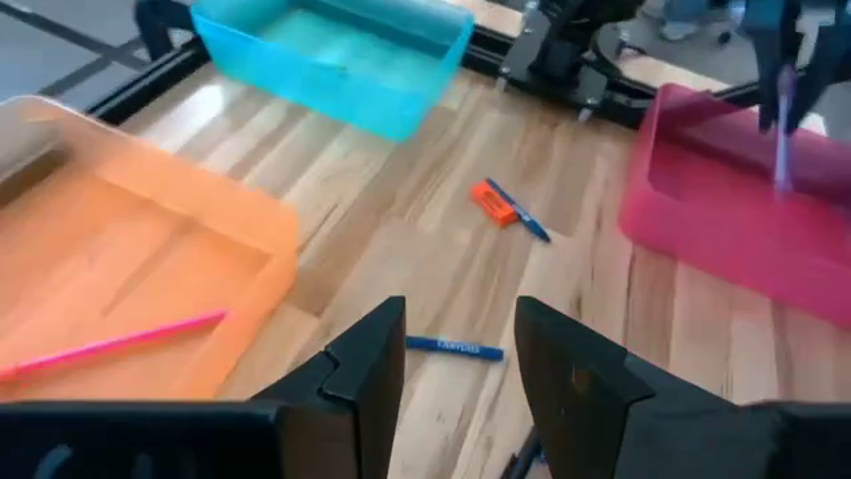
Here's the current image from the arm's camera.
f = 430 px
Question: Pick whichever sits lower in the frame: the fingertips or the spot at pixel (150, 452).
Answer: the spot at pixel (150, 452)

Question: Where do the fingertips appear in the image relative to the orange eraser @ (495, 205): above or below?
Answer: below

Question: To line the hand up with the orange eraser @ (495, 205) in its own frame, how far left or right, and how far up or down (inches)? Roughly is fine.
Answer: 2 in to the right, 2 in down

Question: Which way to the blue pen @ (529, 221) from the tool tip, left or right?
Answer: right

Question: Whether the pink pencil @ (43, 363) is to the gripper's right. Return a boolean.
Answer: false

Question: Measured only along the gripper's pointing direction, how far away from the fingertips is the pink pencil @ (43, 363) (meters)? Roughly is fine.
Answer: 0.14 m

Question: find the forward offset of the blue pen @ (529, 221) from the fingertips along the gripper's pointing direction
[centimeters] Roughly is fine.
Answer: 30 cm

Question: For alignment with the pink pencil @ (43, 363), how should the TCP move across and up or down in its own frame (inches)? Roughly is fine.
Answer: 10 in to the left, 5 in down

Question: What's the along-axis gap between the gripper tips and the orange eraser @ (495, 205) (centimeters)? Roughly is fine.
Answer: 31 cm

